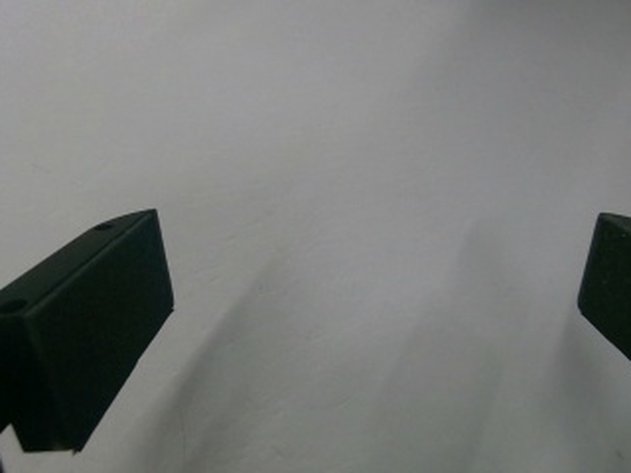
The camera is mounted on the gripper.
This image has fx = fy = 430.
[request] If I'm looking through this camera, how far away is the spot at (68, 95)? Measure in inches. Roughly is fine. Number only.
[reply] 7
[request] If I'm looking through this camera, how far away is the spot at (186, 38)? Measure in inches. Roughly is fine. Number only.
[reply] 7
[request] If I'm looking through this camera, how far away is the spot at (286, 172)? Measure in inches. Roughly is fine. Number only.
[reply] 6
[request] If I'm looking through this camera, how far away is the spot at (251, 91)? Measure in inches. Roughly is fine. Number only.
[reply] 7
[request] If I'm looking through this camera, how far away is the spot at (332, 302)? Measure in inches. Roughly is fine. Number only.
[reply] 5
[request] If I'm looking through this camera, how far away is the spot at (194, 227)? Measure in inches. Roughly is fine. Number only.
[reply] 5
